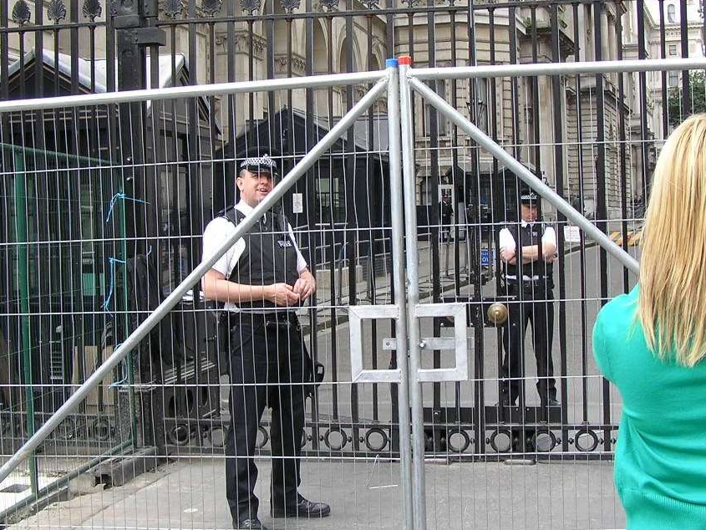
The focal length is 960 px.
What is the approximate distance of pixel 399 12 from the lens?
19.8 feet

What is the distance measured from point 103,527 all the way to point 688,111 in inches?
130

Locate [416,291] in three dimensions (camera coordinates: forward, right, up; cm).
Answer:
(360, 24, -10)

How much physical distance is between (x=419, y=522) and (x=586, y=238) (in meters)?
1.44

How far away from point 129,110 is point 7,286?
206cm

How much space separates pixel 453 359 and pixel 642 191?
13.5ft

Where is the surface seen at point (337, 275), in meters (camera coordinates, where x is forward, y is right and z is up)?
(5.05, -0.08, -0.05)

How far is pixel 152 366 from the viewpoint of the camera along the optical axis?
4.37 meters

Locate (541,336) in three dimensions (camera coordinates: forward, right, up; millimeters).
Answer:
(5332, 1057, -399)

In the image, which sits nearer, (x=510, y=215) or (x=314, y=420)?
(x=314, y=420)

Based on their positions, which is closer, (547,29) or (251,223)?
(251,223)

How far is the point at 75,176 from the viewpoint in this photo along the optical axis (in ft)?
13.7

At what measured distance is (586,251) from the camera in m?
4.93

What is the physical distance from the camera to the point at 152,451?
4.66 metres

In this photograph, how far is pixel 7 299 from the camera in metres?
4.22

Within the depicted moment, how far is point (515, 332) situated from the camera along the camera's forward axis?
228 inches

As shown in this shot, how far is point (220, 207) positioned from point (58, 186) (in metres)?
0.74

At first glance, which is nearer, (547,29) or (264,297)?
(264,297)

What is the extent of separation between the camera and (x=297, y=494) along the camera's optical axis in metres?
4.59

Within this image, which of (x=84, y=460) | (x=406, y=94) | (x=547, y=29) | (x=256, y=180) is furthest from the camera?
(x=547, y=29)

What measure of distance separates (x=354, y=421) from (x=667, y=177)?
3.74m

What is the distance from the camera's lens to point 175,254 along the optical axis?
4060 mm

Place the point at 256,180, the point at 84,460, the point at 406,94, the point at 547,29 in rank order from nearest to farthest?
the point at 406,94
the point at 256,180
the point at 84,460
the point at 547,29
